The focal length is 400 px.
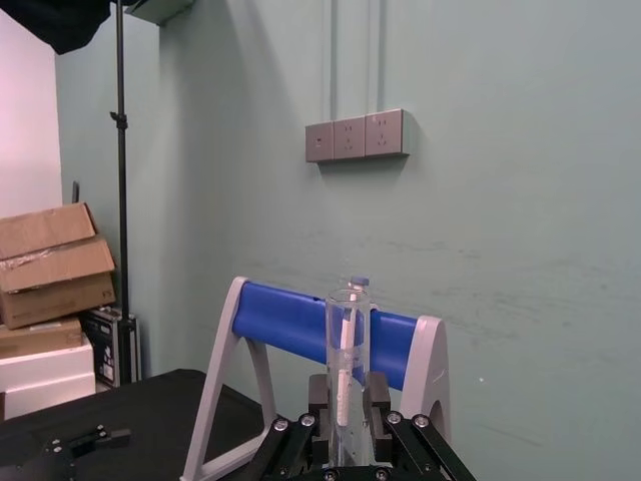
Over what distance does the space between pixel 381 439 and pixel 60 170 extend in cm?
279.1

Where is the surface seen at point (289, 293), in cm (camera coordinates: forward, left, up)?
(48.6, 4.2, -5.7)

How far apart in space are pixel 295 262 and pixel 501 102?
0.61m

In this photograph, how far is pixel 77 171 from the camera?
7.132ft

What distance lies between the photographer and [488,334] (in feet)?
2.39

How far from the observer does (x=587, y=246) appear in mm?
617

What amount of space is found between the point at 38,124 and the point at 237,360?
2.01 metres

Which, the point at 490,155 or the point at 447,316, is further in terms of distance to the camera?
the point at 447,316

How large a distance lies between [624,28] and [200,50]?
1.16m

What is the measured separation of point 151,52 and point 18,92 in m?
1.24

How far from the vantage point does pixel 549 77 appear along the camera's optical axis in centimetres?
63.8

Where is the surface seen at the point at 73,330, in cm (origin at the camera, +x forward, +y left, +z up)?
(160.9, 103.2, -34.3)

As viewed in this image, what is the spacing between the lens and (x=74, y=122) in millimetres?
2155

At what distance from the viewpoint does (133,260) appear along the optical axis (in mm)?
1734

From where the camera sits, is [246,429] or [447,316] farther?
[447,316]

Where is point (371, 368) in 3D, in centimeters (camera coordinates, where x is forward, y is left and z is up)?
(39.7, -4.7, -12.2)

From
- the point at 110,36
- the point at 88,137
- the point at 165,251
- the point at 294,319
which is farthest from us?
the point at 88,137

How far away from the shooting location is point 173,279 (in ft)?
4.93

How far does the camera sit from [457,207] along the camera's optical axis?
75.4 cm

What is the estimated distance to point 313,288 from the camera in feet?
3.33

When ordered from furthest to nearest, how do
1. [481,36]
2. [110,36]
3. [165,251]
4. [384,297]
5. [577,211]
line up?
[110,36], [165,251], [384,297], [481,36], [577,211]

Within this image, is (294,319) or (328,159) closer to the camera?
(294,319)

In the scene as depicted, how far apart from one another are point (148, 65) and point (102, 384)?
4.459 feet
